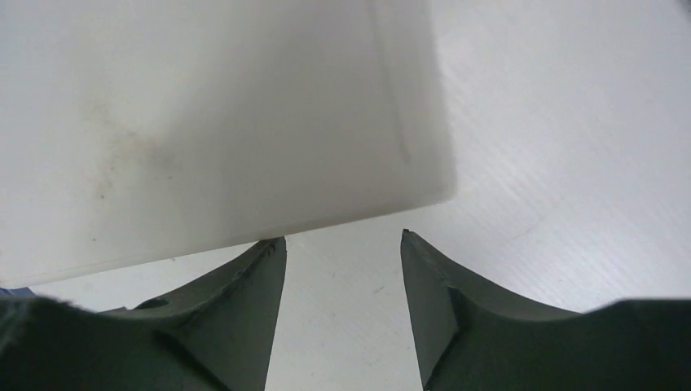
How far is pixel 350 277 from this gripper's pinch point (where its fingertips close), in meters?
0.08

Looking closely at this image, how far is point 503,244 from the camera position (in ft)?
0.68

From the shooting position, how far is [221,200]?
212mm

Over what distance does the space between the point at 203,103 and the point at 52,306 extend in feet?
0.57

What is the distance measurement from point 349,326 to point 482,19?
0.641 feet

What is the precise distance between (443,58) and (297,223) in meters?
0.12

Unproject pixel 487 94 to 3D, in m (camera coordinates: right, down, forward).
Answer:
(0.072, -0.053, 0.177)

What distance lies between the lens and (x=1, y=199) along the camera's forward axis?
228 mm

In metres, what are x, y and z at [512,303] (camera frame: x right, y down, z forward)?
(0.035, 0.022, 0.075)

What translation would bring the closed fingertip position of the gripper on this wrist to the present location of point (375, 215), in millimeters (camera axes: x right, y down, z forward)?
(18, -8, 57)

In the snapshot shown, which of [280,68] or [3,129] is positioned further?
[3,129]

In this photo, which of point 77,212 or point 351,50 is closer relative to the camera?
point 351,50

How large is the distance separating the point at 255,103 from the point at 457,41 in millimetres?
108

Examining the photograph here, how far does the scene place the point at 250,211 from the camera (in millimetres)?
213

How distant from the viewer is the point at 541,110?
17.7 cm

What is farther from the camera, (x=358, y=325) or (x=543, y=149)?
(x=358, y=325)

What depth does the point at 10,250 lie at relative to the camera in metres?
0.24

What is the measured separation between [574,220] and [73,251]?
1.040 feet

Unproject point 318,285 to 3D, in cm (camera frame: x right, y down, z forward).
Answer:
(-1.8, 5.6, 22.8)

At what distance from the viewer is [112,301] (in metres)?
0.25

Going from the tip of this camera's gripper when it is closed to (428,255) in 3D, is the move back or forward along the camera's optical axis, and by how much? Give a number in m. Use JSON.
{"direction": "back", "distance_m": 0.037}

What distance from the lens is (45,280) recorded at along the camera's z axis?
0.816ft

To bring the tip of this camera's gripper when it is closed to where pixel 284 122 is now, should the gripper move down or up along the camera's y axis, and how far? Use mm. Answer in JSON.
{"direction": "up", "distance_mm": 59}

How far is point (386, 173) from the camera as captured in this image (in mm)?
197

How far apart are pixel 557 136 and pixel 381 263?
0.392 ft
